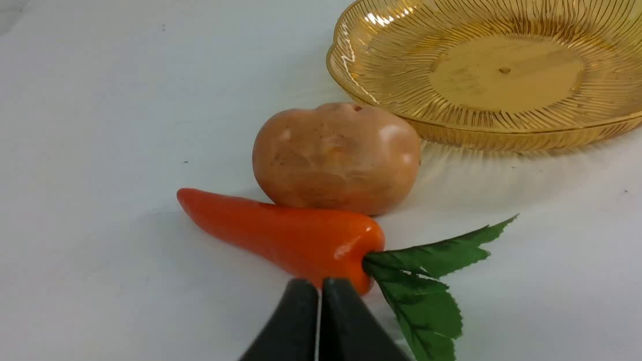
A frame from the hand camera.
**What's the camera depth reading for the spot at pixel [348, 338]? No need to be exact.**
9 centimeters

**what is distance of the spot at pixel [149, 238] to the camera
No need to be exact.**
32 centimeters

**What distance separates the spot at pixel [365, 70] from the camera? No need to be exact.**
40 centimeters

